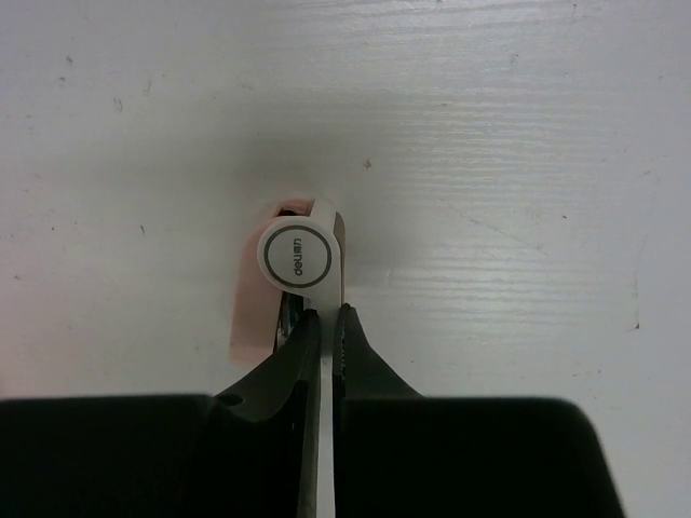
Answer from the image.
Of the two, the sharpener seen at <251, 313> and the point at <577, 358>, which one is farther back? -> point at <577, 358>
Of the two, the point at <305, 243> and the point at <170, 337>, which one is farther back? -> point at <170, 337>
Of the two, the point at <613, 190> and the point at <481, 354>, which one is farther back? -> point at <481, 354>
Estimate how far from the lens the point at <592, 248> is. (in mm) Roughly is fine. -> 156
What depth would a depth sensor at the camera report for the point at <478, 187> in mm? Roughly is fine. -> 148
